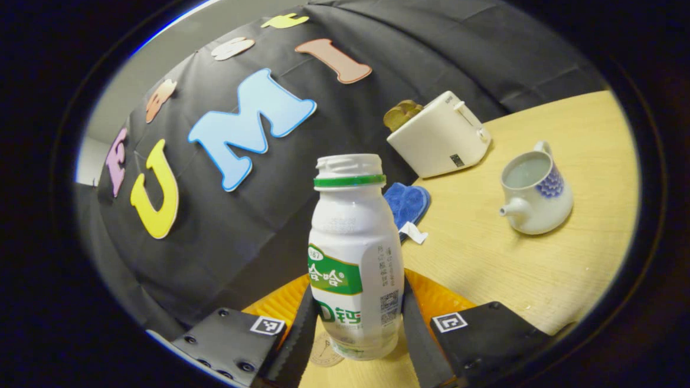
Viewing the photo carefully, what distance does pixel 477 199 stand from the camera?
0.25 metres

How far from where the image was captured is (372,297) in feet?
0.28

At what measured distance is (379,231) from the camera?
0.296 ft

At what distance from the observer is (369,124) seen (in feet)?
1.72

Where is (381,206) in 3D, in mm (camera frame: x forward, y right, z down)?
(97, 19, 7)

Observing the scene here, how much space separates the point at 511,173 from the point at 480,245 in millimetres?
105

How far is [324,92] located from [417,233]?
0.52 meters

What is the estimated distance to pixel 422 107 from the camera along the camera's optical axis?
36.7 cm

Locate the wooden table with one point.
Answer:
[507,270]

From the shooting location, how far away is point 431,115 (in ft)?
1.01

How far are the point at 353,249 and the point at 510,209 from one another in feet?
0.46

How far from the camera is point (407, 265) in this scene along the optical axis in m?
0.26

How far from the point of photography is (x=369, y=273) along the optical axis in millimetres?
86

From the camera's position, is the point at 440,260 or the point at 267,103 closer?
the point at 440,260

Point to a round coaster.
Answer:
[325,351]

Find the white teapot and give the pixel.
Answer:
(537, 191)

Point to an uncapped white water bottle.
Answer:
[354, 252]

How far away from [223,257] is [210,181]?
10.33 inches

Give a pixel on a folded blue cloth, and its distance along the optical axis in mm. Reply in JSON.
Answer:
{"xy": [407, 202], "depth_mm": 372}

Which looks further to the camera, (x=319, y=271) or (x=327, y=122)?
(x=327, y=122)

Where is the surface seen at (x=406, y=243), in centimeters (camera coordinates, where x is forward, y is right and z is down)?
(31.5, 11.0, 10.1)

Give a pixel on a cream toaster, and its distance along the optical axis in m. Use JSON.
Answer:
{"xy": [440, 134], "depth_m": 0.325}

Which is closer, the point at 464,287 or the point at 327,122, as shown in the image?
the point at 464,287
